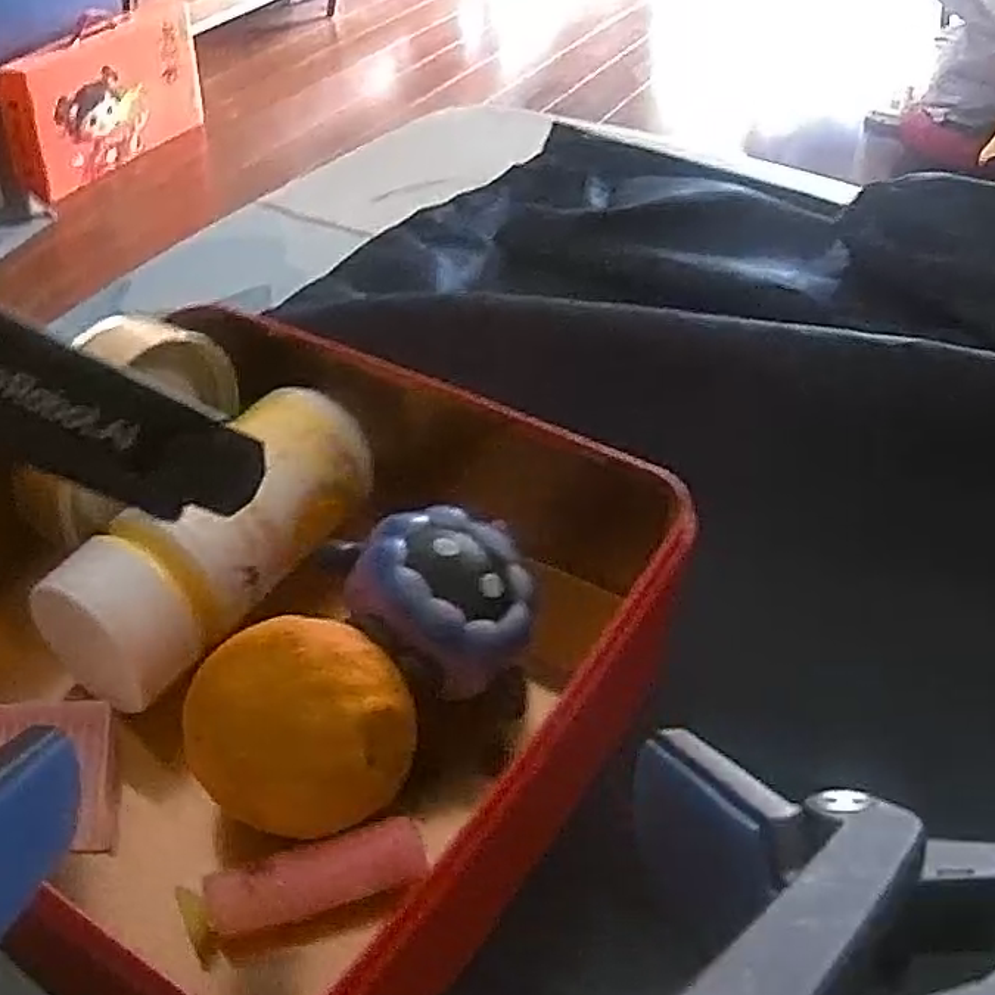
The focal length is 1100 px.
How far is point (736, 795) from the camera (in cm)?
10.4
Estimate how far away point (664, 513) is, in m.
0.286
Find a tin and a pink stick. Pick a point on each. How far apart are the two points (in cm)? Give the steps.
Tin: pixel (624, 665), depth ≈ 26.1 cm
Pink stick: pixel (314, 879), depth ≈ 24.1 cm
Difference in the image plane ≈ 8.8 cm
Depth difference = 26.1 - 24.1 = 2.0 cm
Distance = sqrt(difference in the image plane^2 + depth difference^2) = sqrt(8.8^2 + 2.0^2) = 9.0 cm
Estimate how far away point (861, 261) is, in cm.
45.6
